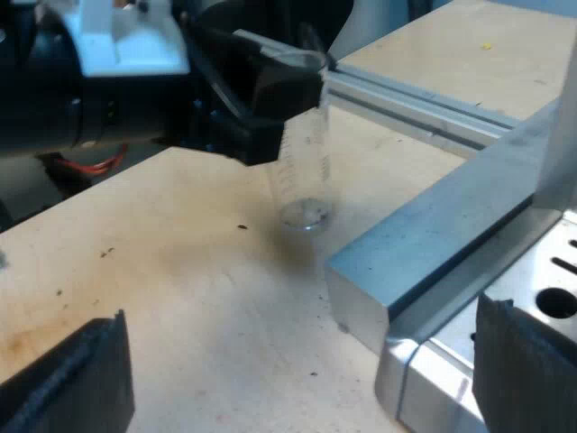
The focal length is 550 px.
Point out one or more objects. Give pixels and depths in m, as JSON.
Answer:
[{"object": "espresso machine", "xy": [434, 244], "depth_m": 0.303}, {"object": "perforated metal plate", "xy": [552, 271], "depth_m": 0.267}]

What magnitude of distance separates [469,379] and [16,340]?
11.77 inches

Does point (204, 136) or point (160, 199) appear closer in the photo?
point (204, 136)

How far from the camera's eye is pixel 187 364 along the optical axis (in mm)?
335

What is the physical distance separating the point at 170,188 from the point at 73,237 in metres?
0.089

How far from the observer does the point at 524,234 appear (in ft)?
0.958

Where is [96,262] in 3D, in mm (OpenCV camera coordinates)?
(-154, 28, 425)

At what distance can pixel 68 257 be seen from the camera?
1.431ft

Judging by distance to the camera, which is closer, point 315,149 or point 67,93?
point 67,93

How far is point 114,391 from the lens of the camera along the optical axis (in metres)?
0.094

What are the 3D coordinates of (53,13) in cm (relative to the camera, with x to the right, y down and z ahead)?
(-9.8, -8.6, 22.4)

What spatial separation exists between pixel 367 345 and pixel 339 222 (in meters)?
0.118

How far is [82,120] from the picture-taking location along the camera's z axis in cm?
23.9

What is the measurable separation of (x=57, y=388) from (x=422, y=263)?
0.786 feet

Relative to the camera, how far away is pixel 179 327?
35.9 centimetres

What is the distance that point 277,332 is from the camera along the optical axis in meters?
0.341

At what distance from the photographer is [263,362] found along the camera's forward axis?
1.070ft

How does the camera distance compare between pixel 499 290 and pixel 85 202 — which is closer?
pixel 499 290
